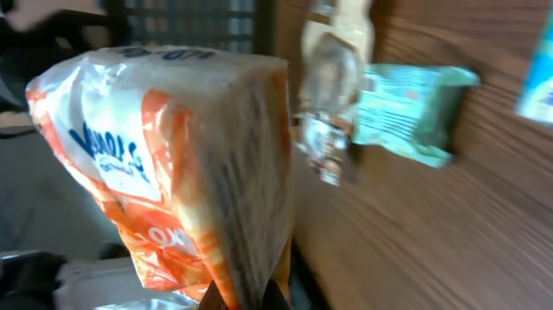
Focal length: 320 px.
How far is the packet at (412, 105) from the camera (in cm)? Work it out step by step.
Real size ≈ 6.5 cm
Endpoints: (398, 154), (424, 66)
Apparent size = √((424 − 398)² + (154 − 66)²) = 92 px
Distance from the camera = focal length × real size / apparent size = 320 × 6.5 / 92 = 22.6 cm
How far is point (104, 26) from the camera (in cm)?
35.0
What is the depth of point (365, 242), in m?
0.358
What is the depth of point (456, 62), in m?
0.230
